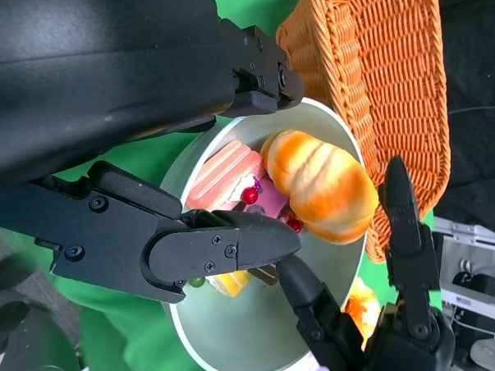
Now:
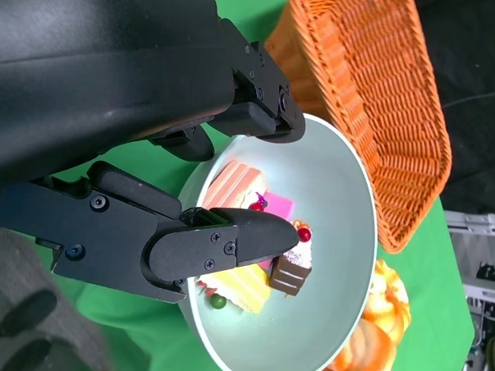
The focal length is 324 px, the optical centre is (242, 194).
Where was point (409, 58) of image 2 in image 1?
[424, 65]
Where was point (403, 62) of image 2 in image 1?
[417, 69]
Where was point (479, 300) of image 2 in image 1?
[451, 305]
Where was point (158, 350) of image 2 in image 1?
[134, 335]
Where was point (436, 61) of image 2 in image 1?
[449, 67]
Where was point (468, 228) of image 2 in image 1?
[453, 236]
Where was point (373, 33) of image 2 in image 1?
[391, 33]
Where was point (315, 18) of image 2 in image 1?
[335, 9]
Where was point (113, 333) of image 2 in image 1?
[90, 314]
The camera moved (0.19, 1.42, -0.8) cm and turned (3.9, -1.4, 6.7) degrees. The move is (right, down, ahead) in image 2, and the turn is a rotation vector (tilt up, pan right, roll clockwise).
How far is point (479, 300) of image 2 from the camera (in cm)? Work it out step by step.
Match in image 1: (451, 305)
Lens distortion: too large to triangulate
Depth by eye ≈ 136.9 cm
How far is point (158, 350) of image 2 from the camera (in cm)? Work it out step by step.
Match in image 1: (134, 335)
Lens distortion: small
Corrected for the turn = (134, 335) rotated by (-3.9, 1.4, -6.7) degrees = (158, 373)
Shift in y = 373 − 350 = 23 px
Pixels from centre = 373 − 194 = 179 px
Depth = (focal length × move down − pixels from centre × move ahead) / shift = (324 × 1.42 − 179 × (-0.8)) / 23 = (460.08 − (-143.2)) / 23 = 603.28 / 23 = 26.2 cm
